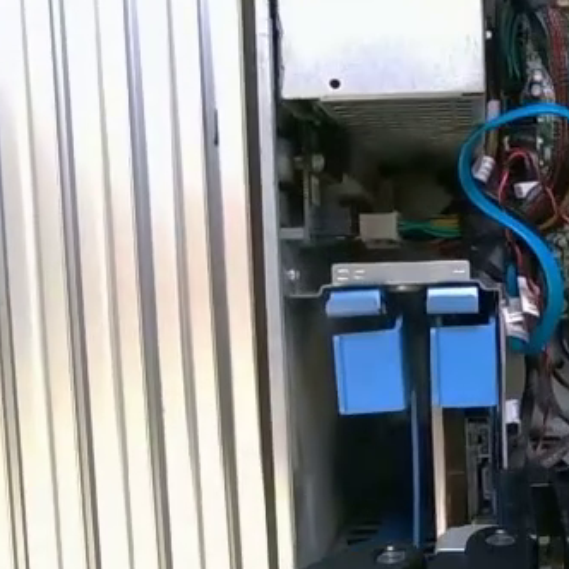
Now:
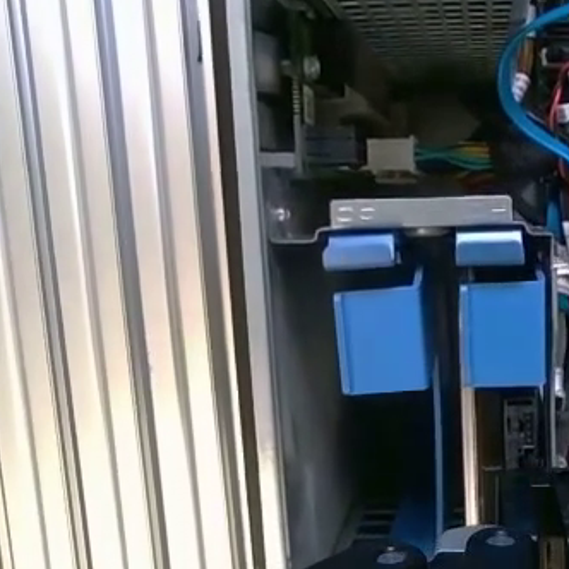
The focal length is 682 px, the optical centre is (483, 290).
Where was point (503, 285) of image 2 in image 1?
[463, 328]
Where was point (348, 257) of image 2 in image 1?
[345, 308]
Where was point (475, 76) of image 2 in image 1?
[447, 161]
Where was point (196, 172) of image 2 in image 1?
[210, 237]
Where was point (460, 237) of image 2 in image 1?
[430, 292]
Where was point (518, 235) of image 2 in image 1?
[474, 290]
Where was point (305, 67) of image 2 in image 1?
[313, 162]
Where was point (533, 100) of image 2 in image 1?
[497, 178]
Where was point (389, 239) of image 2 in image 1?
[376, 293]
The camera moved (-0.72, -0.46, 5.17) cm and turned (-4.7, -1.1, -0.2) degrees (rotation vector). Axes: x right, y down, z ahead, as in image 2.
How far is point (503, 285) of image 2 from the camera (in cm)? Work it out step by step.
Match in image 1: (463, 328)
Lens distortion: small
Without the rotation = (463, 328) rotated by (4.7, 1.1, 0.2) degrees = (476, 272)
Parallax in x = 476 − 503 = -27 px
Pixels from centre = 476 − 483 = -7 px
Depth = (focal length × move right − pixels from centre × move ahead) / parallax = (682 × (-0.72) − (-7) × 5.17) / (-27) = (-491.04 − (-36.19)) / (-27) = -454.85 / (-27) = 16.8 cm
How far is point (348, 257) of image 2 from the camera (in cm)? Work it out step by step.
Match in image 1: (345, 308)
Lens distortion: small
Without the rotation = (345, 308) rotated by (4.7, 1.1, 0.2) degrees = (358, 252)
Parallax in x = 358 − 348 = 10 px
Pixels from centre = 358 − 483 = -125 px
Depth = (focal length × move right − pixels from centre × move ahead) / parallax = (682 × (-0.72) − (-125) × 5.17) / 10 = (-491.04 − (-646.25)) / 10 = 155.21 / 10 = 15.5 cm
